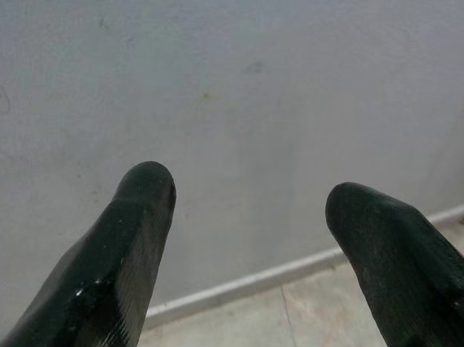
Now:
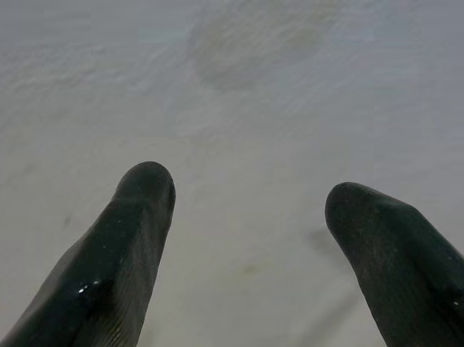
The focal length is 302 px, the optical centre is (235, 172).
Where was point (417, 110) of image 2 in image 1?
out of view
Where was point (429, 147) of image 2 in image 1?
[288, 16]
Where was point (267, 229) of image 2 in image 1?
[191, 73]
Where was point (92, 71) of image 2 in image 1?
out of view
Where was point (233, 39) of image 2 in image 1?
out of view
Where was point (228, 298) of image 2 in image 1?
[171, 141]
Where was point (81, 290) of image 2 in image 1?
on the gripper
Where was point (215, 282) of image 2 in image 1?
[160, 122]
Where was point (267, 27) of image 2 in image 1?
out of view
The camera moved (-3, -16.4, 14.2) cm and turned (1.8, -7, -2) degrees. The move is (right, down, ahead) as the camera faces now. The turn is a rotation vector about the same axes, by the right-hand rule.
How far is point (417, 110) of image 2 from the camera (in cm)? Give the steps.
Match in image 1: out of view, so can't triangulate
Estimated depth ≈ 20.6 cm
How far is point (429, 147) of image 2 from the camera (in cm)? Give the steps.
Match in image 1: (288, 16)
Lens distortion: small
Corrected for the turn = (288, 16) rotated by (-1.8, 7, 2) degrees = (331, 26)
Disparity in y = 26 - 147 = -121 px
Pixels from centre = 26 - 172 = -146 px
Depth = (focal length · move down - pixels from centre · move ahead) / disparity = (302 · (-16.4) - (-146) · 14.2) / (-121) = (-4952.8 - (-2073.2)) / (-121) = -2879.6 / (-121) = 23.8 cm
